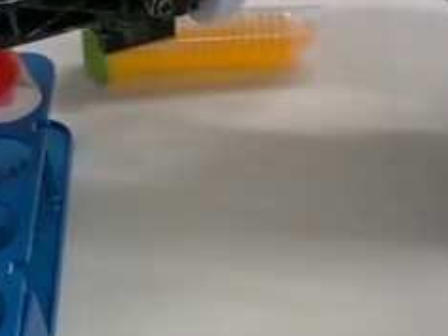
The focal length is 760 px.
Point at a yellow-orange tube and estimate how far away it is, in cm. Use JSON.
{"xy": [200, 52], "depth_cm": 36.4}
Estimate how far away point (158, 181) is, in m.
0.318
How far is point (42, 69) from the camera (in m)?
0.304
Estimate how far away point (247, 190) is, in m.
0.309
